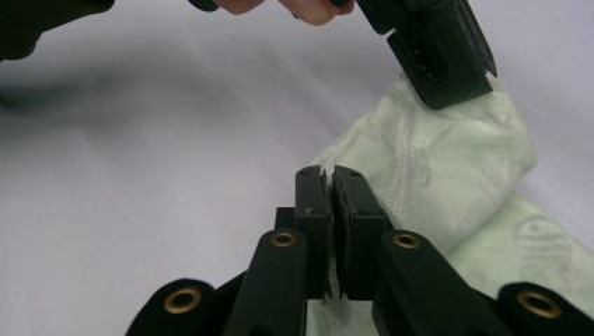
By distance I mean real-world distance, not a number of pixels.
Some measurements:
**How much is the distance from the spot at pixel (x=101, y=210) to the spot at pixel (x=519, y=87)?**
Around 0.267 m, point to point.

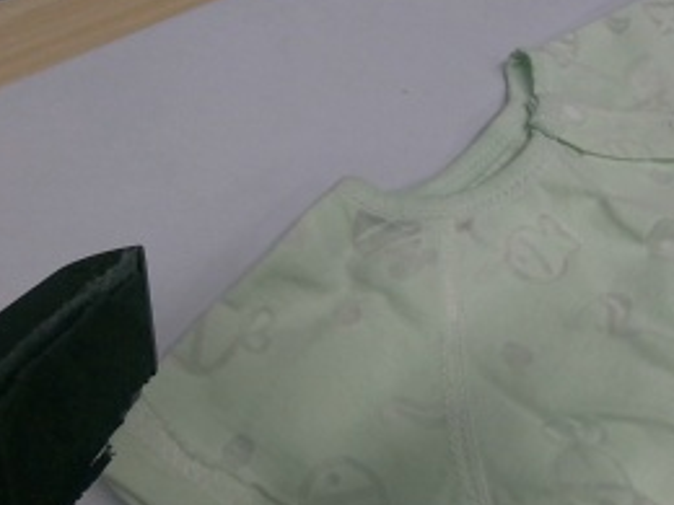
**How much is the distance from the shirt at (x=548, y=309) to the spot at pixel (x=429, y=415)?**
Around 0.049 m, point to point.

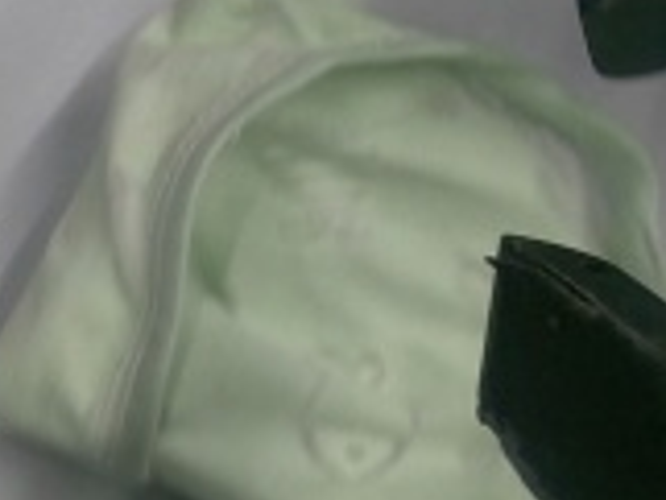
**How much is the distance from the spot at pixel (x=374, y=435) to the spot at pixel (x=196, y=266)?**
Around 0.044 m, point to point.

